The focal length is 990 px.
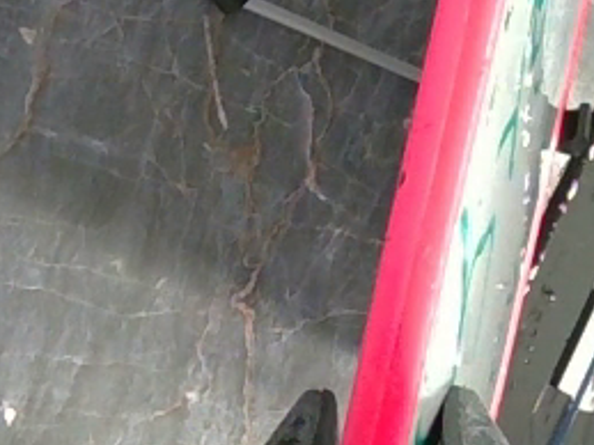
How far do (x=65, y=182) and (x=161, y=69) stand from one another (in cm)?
4.5

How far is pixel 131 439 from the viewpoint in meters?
0.312

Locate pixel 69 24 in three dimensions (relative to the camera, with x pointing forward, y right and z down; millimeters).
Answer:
(293, -63, -56)

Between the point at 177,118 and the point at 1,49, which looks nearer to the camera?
the point at 1,49

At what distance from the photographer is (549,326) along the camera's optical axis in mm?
422

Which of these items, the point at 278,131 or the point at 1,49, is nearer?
the point at 1,49

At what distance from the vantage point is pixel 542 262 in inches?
16.35

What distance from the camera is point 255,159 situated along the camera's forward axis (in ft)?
1.085

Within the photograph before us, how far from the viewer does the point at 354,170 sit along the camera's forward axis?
1.164ft

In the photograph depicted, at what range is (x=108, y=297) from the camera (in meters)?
0.305

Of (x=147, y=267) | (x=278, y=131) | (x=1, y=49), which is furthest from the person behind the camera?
(x=278, y=131)

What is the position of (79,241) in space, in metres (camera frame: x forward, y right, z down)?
(0.298, -0.063, 0.006)

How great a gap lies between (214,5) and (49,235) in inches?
3.45

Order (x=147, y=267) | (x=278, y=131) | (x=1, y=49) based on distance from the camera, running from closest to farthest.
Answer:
(x=1, y=49), (x=147, y=267), (x=278, y=131)

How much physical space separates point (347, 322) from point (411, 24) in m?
0.111

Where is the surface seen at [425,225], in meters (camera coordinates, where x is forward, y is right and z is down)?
(0.095, 0.012, 0.000)

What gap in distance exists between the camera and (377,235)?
14.28 inches

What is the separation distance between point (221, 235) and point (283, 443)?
0.682 ft

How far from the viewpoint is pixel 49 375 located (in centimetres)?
29.6

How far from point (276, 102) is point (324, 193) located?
37 millimetres

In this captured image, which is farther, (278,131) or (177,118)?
(278,131)

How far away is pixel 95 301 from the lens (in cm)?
30.3

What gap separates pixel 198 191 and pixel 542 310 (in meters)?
0.175
